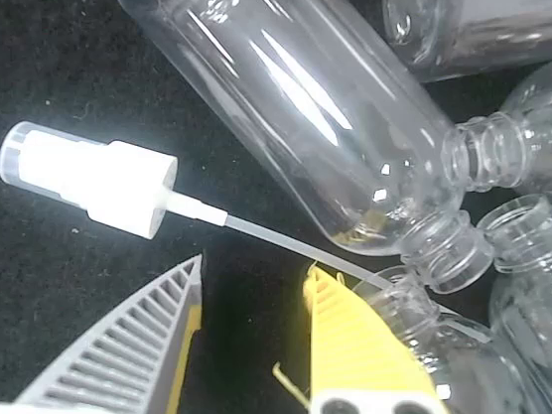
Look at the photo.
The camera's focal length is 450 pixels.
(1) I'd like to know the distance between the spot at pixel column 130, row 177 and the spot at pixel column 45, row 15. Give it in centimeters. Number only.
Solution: 6.9
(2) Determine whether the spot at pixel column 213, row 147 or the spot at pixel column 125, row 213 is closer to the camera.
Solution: spot at pixel column 125, row 213
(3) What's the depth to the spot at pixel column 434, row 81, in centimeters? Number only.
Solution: 15.3
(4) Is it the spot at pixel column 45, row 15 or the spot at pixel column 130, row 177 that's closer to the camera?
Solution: spot at pixel column 130, row 177
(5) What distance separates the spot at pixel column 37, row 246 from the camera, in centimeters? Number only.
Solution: 14.5
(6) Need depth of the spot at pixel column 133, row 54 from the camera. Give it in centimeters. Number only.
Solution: 14.8
